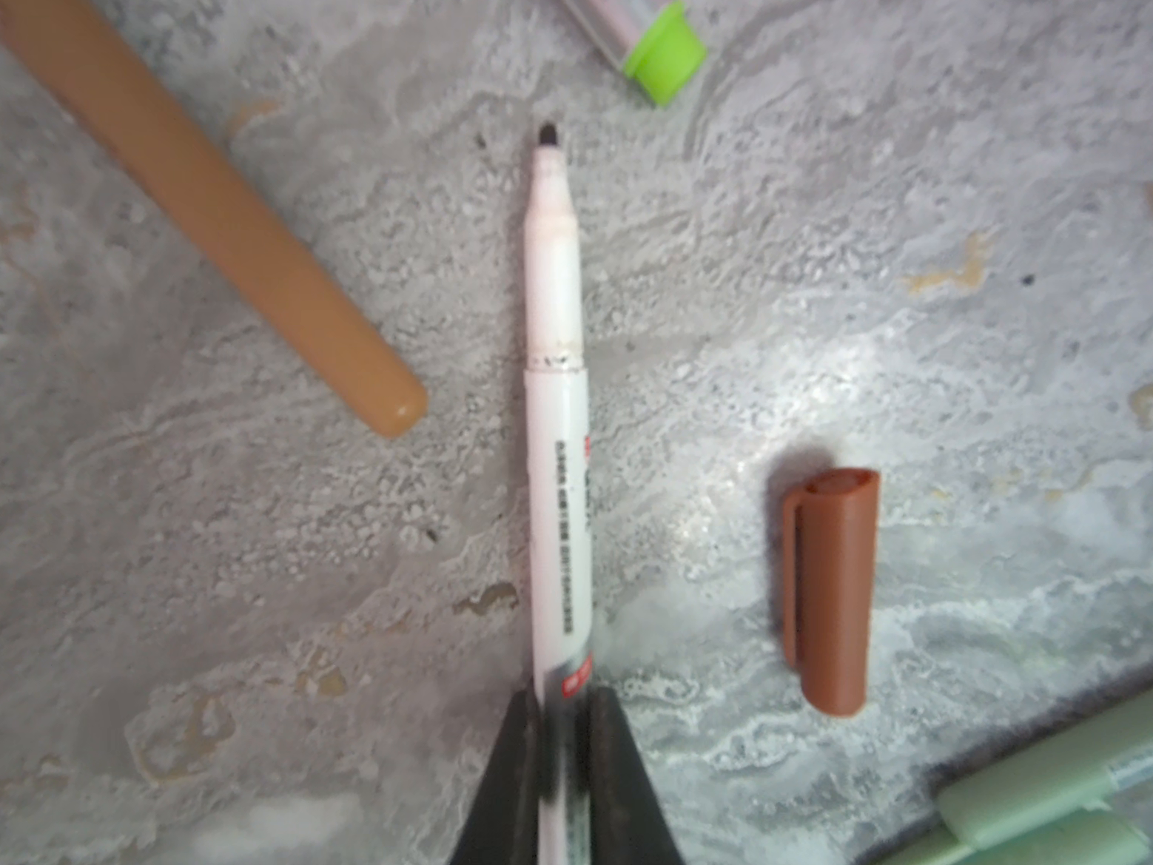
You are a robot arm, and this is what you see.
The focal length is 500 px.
### What's the span of the brown cap along its longest direction? A rough figure will do.
approx. 4 cm

### Camera-to-tan-brown pen seen at (52, 28) range? A rough figure will do.
approx. 6 cm

### What's the distance from my viewpoint to the white pen seen at (555, 374)? A rough figure will do.
approx. 8 cm

### What distance separates the brown cap seen at (832, 506) from the tan-brown pen seen at (52, 28)? A rough figure will do.
approx. 12 cm

### Checking: how far is the brown cap from my camera right now? A rough figure will do.
approx. 8 cm

